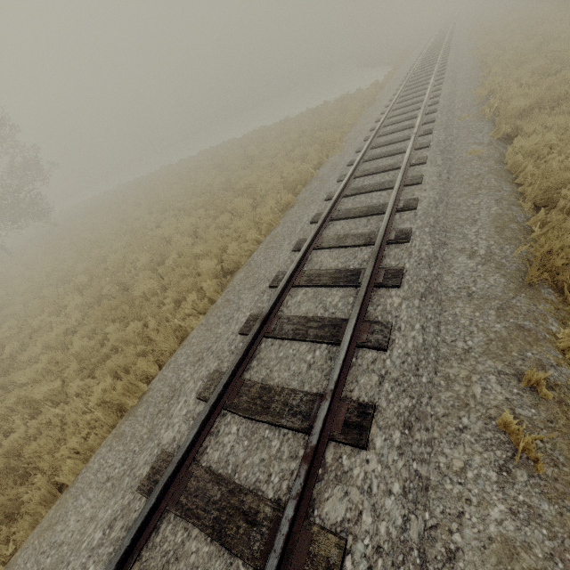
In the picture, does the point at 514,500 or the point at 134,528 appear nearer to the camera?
the point at 514,500

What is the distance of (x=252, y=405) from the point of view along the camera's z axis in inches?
146

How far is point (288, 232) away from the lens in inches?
306

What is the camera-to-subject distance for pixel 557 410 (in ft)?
9.15

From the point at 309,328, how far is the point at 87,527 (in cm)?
374

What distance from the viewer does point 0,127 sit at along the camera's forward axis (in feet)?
69.6

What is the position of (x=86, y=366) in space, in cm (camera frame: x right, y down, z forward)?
(-473, 194, 680)

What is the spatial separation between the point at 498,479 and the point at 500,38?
26.0 m

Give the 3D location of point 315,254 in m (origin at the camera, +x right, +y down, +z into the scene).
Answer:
(0.66, -0.66, 6.11)

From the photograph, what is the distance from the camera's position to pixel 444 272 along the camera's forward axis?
4566mm

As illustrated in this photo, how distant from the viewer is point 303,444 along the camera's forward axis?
316 centimetres

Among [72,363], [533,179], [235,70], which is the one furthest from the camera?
[235,70]

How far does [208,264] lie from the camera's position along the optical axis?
8008 millimetres

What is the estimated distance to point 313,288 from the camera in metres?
5.23

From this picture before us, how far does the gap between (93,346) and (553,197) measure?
10.7m

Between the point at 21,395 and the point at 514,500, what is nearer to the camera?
the point at 514,500

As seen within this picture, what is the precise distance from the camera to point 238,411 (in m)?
3.74

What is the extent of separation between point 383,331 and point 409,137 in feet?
27.4

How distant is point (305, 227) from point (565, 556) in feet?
21.1

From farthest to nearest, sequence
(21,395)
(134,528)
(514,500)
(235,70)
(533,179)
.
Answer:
(235,70) → (21,395) → (533,179) → (134,528) → (514,500)

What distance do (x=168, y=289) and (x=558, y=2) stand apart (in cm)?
3169

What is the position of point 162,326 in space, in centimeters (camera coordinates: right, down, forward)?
(-280, 95, 653)

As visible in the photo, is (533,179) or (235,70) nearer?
(533,179)
